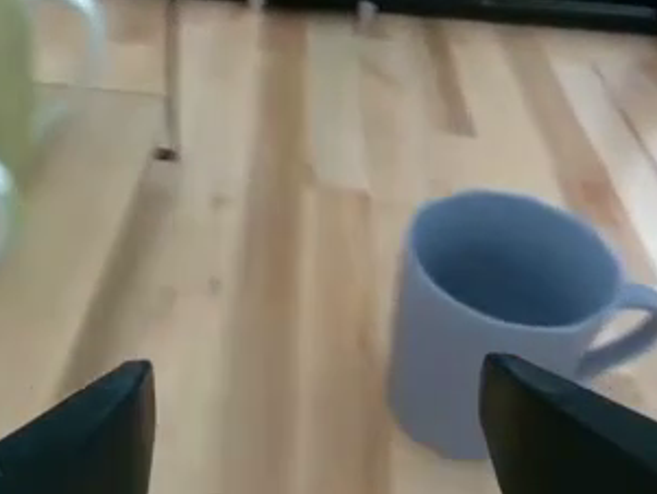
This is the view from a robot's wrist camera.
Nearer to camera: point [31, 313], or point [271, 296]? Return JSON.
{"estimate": "point [31, 313]"}
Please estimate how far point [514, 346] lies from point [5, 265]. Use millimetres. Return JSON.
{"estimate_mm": 227}
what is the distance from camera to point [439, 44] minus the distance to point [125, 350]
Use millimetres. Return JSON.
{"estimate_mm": 321}
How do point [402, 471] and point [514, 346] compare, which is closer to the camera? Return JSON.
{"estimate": "point [514, 346]"}
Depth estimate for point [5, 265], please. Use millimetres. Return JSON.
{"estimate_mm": 319}
